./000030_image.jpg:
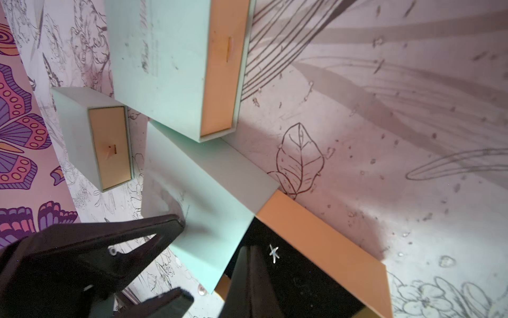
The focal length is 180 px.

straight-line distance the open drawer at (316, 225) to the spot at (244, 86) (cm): 9.1
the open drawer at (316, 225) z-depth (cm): 10.3
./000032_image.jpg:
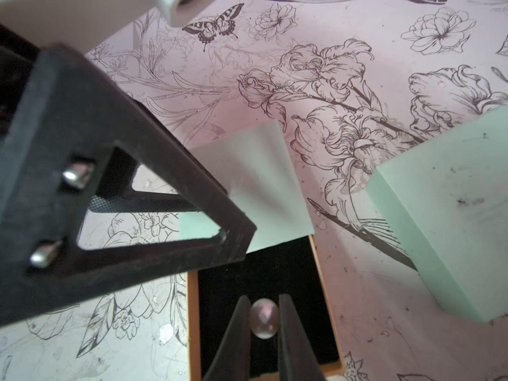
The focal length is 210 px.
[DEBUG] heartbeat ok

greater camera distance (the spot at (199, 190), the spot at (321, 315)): spot at (321, 315)
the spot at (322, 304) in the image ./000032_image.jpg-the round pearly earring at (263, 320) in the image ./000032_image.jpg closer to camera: round pearly earring at (263, 320) in the image ./000032_image.jpg
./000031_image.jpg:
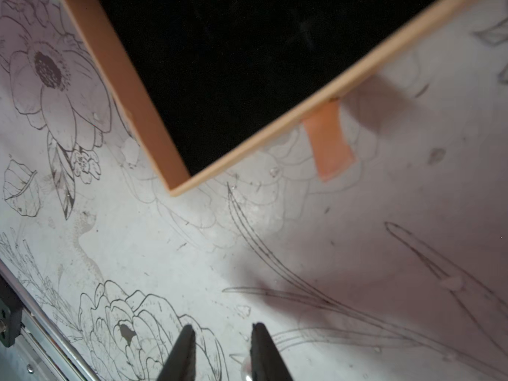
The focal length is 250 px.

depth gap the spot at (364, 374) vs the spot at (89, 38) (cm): 3.4
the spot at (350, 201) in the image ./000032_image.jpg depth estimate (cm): 16.9
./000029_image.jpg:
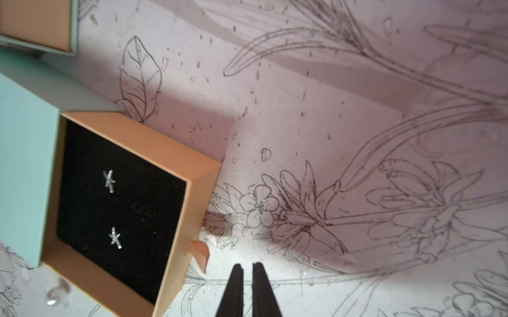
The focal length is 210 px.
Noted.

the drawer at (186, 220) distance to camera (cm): 9.2
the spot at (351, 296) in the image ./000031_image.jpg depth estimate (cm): 9.5
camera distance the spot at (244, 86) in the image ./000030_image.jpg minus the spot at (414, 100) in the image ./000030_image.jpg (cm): 4.0
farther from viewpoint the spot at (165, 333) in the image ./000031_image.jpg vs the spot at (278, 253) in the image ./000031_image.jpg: spot at (165, 333) in the image ./000031_image.jpg
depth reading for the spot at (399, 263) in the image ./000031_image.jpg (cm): 8.7
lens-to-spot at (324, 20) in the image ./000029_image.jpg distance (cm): 8.8
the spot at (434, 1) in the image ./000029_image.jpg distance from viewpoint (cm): 7.8
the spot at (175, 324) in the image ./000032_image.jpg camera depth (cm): 17.2
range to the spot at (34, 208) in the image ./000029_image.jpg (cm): 10.4
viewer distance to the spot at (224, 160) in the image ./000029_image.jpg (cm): 11.0
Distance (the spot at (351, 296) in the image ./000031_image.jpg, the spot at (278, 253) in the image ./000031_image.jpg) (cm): 2.9
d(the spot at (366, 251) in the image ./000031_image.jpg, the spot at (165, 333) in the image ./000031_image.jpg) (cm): 11.8
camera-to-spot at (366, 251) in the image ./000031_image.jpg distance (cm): 9.0
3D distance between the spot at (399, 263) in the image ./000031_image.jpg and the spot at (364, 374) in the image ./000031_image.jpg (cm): 4.6
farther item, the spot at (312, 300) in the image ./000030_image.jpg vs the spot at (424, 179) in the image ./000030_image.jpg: spot at (312, 300) in the image ./000030_image.jpg
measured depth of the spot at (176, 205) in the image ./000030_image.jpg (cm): 12.8
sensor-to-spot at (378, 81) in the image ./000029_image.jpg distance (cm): 8.7
